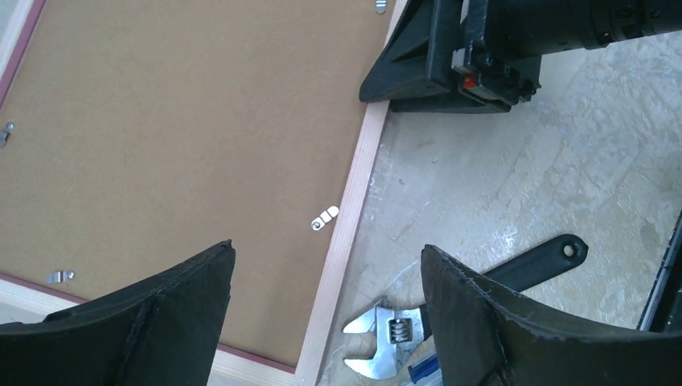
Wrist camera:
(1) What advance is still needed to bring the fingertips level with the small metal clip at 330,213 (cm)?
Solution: 8.3 centimetres
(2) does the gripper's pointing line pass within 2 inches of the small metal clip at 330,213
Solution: nope
